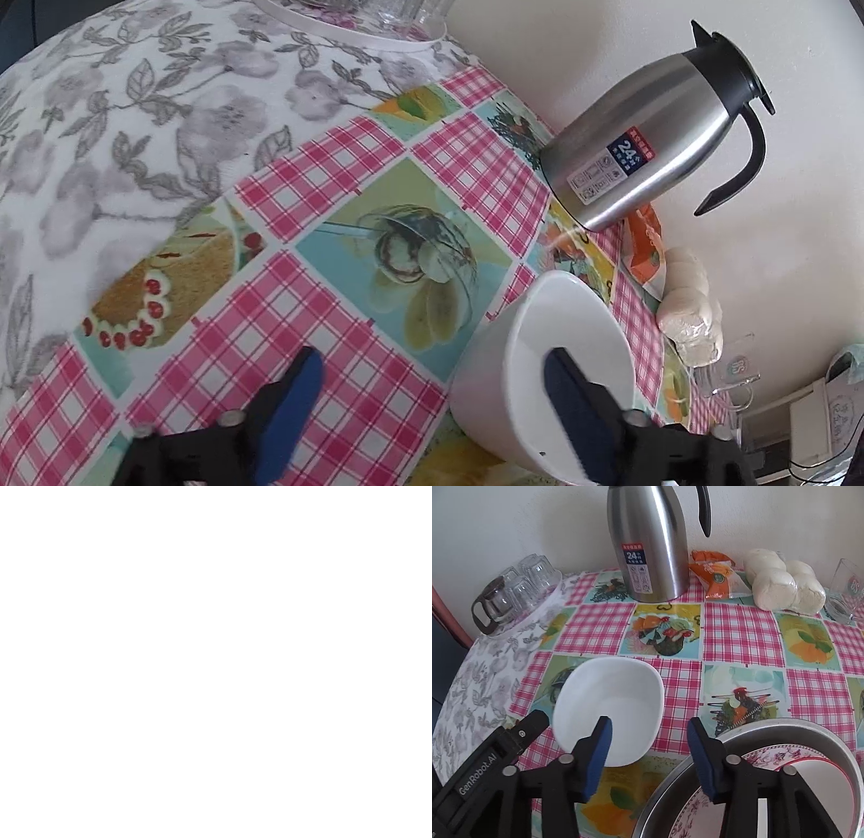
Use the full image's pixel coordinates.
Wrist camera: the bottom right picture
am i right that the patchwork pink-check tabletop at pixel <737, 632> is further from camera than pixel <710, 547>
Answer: no
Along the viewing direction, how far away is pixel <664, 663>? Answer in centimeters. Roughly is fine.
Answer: 27 centimeters
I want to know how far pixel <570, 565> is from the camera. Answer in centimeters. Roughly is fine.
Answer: 49 centimeters
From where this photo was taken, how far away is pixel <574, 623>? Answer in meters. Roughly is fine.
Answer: 0.35 meters
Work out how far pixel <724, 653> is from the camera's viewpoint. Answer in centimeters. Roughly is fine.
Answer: 26 centimeters
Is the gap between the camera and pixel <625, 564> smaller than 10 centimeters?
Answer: no
